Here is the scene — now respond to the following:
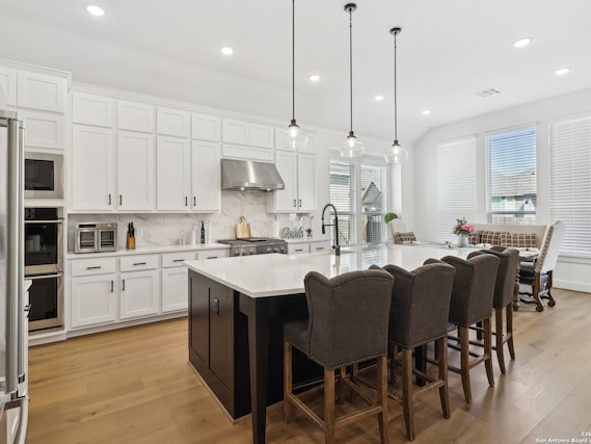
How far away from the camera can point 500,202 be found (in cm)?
645

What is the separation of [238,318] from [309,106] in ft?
14.4

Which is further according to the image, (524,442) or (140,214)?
(140,214)

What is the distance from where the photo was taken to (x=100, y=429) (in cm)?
207

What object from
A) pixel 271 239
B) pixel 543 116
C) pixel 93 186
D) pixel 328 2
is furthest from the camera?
pixel 543 116

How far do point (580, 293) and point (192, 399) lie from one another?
6076mm

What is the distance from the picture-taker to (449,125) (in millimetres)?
7222

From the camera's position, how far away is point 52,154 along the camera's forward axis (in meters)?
3.36

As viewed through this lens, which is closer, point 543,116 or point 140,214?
point 140,214

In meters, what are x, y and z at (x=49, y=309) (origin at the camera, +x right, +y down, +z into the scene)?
(-2.48, 0.88, 3.37)

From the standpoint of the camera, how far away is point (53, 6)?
10.2 ft

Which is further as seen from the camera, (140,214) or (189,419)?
(140,214)

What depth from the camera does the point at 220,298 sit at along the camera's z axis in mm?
2285

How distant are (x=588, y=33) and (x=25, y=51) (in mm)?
6019

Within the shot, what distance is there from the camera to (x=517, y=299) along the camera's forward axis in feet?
15.5

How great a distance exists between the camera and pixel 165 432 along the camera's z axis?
6.71ft

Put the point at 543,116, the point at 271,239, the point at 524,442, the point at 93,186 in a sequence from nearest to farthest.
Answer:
the point at 524,442, the point at 93,186, the point at 271,239, the point at 543,116

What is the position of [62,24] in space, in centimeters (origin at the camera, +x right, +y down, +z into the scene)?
(-237, -201, 340)

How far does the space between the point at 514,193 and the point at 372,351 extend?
230 inches

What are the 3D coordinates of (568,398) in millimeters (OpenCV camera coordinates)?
(1911, 1236, 2370)

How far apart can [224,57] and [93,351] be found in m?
3.56

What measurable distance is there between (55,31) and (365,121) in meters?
4.92

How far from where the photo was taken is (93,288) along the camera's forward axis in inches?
143
